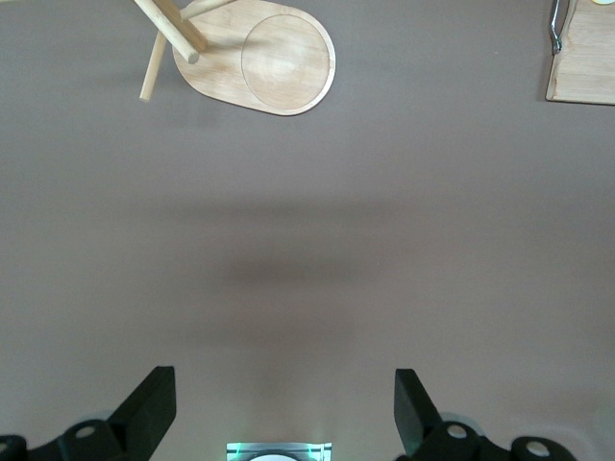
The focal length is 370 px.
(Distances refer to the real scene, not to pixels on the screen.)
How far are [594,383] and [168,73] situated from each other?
2.932 feet

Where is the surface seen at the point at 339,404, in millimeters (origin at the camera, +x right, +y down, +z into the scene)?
(53, 309, 672)

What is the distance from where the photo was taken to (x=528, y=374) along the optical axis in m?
0.67

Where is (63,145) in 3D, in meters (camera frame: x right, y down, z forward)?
(-0.351, -0.127, 0.526)

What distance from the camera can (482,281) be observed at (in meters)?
0.62

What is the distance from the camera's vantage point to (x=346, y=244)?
587 mm

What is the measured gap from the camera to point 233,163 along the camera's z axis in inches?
21.43

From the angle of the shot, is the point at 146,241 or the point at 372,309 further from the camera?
the point at 372,309

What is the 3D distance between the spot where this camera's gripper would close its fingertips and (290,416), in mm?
577

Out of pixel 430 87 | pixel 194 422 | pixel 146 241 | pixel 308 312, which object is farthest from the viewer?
pixel 194 422

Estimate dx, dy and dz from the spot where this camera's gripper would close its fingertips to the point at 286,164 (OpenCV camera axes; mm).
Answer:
(-25, -165, 384)

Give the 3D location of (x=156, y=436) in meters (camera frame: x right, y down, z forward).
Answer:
(-0.055, 0.073, 0.133)

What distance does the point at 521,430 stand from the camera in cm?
70.8

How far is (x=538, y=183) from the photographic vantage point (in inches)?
22.57

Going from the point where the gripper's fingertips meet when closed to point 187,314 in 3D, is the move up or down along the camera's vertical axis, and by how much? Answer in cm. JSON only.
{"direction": "down", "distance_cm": 6.9}

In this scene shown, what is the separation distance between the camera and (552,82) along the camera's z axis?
0.52m

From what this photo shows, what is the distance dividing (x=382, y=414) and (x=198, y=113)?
602 millimetres

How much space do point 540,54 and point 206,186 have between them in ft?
1.69

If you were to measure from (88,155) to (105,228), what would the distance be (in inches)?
4.30

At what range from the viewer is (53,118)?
51.5 centimetres

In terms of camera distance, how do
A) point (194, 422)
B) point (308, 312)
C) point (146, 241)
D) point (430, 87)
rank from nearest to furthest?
1. point (430, 87)
2. point (146, 241)
3. point (308, 312)
4. point (194, 422)

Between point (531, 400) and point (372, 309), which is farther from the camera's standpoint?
point (531, 400)

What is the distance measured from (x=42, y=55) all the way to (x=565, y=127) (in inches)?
29.33

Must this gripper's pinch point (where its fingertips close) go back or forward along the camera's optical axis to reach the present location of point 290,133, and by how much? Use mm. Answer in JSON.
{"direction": "forward", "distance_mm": 372}

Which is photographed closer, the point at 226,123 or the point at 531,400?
the point at 226,123

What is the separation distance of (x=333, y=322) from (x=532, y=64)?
487 millimetres

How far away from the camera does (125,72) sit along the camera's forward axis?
0.50m
